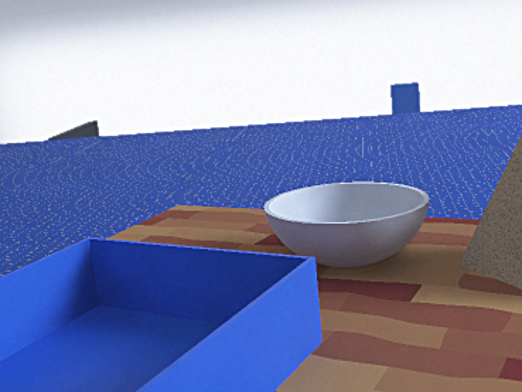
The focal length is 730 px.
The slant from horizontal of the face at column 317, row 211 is 60 deg.
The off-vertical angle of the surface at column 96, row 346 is 90 deg.
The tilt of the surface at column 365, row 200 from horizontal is 68 deg.
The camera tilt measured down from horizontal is 14 deg.
